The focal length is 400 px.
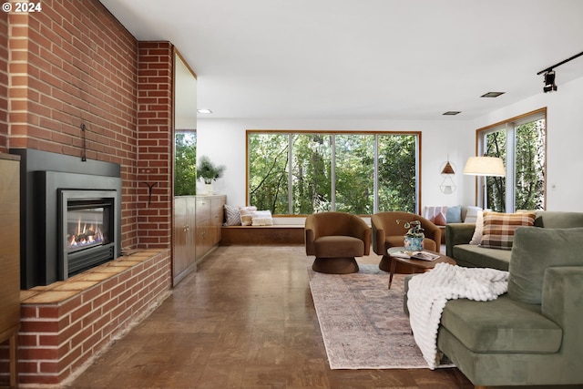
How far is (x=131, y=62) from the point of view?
3.92 m

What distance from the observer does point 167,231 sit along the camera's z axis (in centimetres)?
404

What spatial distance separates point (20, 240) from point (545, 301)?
2.86m

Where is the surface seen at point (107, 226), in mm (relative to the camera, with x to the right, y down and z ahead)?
(-1551, 268, 3334)

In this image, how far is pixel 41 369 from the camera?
2121mm

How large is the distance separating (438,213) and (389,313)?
5.16 meters

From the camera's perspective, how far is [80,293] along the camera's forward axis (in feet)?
7.73

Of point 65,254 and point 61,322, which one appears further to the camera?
point 65,254

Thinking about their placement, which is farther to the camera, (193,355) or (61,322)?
(193,355)

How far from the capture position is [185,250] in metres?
4.80

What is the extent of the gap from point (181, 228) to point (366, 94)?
11.4 ft

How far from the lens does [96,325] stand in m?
2.56

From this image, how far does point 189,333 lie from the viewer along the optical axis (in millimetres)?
2922

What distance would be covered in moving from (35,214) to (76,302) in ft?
1.94

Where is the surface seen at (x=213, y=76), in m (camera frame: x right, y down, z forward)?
(-1.03, -1.56, 5.23)

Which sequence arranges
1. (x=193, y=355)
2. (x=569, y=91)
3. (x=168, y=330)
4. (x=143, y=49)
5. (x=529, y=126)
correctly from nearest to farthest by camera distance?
(x=193, y=355) → (x=168, y=330) → (x=143, y=49) → (x=569, y=91) → (x=529, y=126)

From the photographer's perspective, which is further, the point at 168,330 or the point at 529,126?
the point at 529,126

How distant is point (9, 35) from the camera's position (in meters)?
2.34

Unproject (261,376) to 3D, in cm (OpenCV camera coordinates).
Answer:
(-17, 103, 225)

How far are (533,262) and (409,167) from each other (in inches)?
264

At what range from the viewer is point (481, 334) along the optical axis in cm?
187

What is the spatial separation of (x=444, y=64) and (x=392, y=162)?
4.02 m

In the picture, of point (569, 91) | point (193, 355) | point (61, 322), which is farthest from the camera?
point (569, 91)
